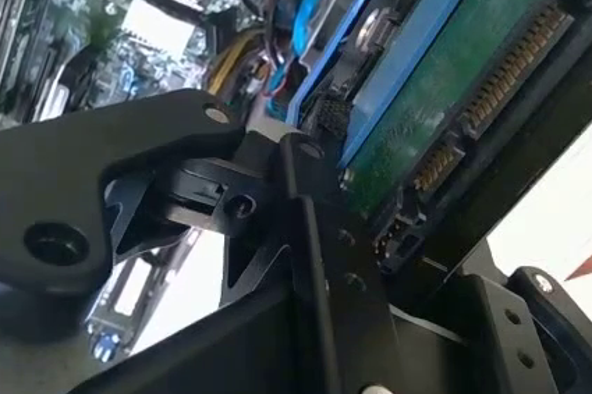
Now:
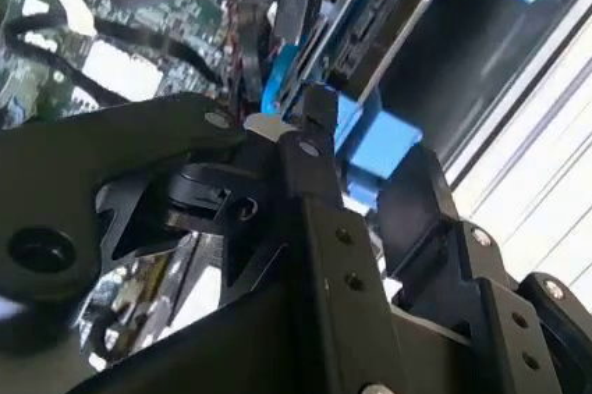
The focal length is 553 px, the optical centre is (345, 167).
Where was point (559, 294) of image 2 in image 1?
on the gripper
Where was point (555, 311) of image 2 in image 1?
on the gripper
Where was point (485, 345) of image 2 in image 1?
on the gripper
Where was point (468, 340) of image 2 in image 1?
on the gripper
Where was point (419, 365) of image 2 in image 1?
on the gripper
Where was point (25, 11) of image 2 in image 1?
out of view
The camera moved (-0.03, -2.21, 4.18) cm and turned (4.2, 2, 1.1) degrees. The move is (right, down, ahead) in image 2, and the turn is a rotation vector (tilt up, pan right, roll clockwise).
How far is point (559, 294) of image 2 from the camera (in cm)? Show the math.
Match in image 1: it moves with the camera, so can't triangulate
Depth ≈ 11.3 cm
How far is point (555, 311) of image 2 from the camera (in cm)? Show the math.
Match in image 1: it moves with the camera, so can't triangulate
Depth ≈ 10.8 cm
